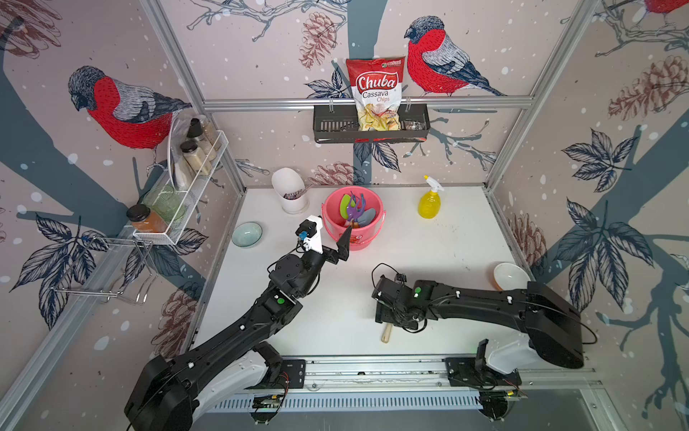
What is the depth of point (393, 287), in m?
0.65
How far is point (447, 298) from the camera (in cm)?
55.0
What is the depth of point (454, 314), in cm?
54.3
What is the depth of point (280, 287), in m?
0.52
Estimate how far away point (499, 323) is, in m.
0.48
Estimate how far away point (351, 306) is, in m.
0.89
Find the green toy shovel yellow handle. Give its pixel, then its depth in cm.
(343, 205), 99.8 cm
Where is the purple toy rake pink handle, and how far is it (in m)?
(357, 205), 0.979 m
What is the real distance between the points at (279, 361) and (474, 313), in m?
0.49
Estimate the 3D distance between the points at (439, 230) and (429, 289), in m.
0.53
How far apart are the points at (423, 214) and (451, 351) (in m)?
0.53
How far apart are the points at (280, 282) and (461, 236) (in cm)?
79.5
